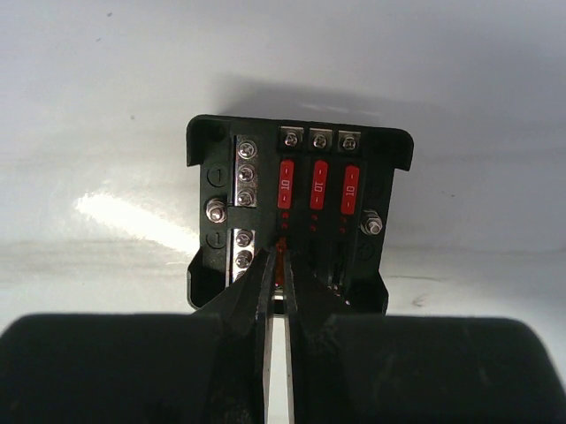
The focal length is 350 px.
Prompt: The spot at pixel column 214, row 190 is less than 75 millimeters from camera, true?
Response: no

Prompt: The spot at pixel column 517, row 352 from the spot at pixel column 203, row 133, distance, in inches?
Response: 5.3 inches

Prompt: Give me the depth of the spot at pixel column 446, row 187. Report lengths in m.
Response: 0.169 meters

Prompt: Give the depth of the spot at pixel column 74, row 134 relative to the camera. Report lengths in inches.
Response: 6.6 inches

